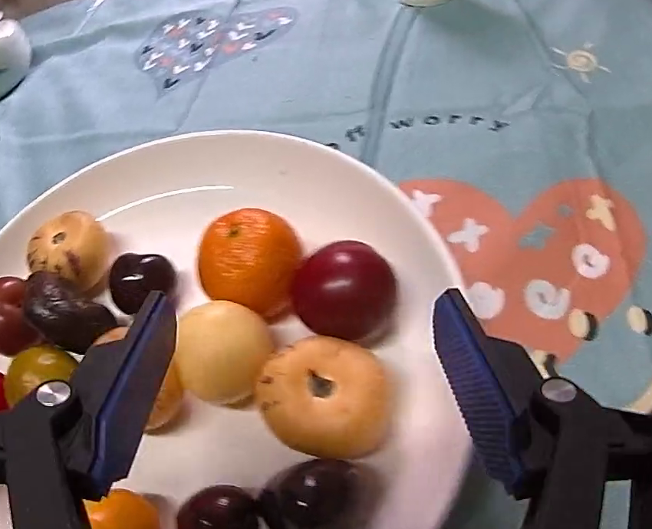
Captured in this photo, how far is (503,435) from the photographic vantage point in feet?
0.251

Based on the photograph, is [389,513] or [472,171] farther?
[472,171]

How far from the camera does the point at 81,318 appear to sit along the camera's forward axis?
0.579 feet

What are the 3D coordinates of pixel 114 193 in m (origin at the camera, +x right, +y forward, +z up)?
(-0.119, 0.246, 0.037)

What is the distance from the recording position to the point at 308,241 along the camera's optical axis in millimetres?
221

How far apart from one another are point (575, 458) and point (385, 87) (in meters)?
0.284

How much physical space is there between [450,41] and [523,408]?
0.322 meters

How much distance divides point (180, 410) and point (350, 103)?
21.7cm

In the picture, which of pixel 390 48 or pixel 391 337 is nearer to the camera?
pixel 391 337

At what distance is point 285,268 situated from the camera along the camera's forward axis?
0.184 m

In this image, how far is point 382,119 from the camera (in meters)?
0.283

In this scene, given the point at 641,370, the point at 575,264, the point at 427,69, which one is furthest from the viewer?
the point at 427,69

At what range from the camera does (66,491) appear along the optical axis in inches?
2.19

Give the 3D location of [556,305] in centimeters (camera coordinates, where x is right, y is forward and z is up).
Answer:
(10.1, 19.1, -2.2)

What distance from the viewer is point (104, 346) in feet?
0.301

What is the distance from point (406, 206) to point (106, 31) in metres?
0.453

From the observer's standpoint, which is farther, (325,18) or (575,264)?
(325,18)

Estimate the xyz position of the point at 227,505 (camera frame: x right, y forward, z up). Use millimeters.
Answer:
(-30, 137, -80)

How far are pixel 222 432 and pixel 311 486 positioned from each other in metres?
0.060

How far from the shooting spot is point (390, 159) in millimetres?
261

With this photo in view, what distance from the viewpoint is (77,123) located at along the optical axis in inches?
13.65

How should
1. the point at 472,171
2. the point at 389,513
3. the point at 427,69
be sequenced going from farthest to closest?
the point at 427,69, the point at 472,171, the point at 389,513

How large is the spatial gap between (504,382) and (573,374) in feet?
0.370
